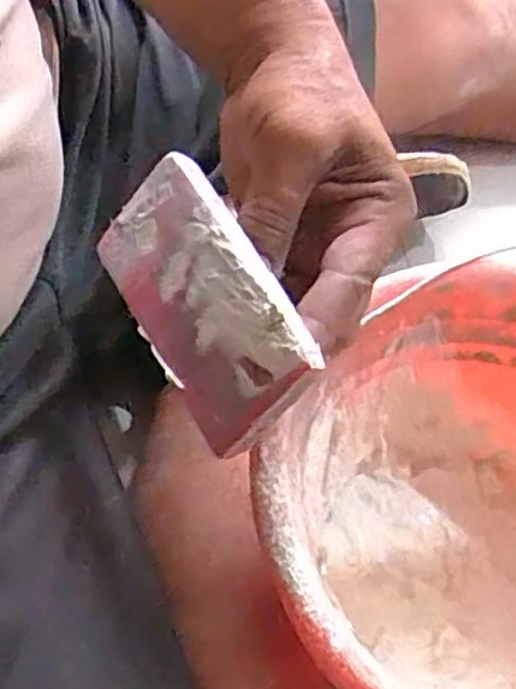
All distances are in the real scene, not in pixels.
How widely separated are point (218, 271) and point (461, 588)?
0.283 m

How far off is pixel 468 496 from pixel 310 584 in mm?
216

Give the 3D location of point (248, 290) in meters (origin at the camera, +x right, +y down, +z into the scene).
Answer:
(-0.004, -0.020, 0.280)

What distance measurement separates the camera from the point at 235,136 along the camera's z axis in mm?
334

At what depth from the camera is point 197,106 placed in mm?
465

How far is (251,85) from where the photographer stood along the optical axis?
1.052 feet

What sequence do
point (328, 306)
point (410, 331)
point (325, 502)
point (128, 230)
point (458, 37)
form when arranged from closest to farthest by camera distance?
1. point (328, 306)
2. point (128, 230)
3. point (410, 331)
4. point (325, 502)
5. point (458, 37)

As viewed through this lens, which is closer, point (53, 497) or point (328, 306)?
point (328, 306)

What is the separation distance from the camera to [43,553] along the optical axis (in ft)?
1.066

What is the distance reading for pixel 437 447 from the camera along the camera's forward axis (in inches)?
19.14

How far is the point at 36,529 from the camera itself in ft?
1.092

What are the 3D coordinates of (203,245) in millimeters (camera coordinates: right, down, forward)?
(-22, -39, 296)

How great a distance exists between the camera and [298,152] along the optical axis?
303 mm

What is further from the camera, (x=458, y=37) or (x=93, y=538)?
(x=458, y=37)

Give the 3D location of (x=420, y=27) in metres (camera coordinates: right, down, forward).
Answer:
(0.117, -0.229, 0.538)

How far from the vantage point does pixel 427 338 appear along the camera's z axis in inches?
16.74

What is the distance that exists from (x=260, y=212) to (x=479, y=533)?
11.18 inches

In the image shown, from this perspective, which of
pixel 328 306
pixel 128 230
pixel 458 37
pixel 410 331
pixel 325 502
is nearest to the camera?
pixel 328 306

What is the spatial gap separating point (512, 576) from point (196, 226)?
31.2cm

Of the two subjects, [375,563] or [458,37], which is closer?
[375,563]

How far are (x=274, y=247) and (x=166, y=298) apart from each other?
4.9 cm

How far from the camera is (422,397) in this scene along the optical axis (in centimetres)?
45.9

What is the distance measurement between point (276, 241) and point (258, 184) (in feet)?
0.082
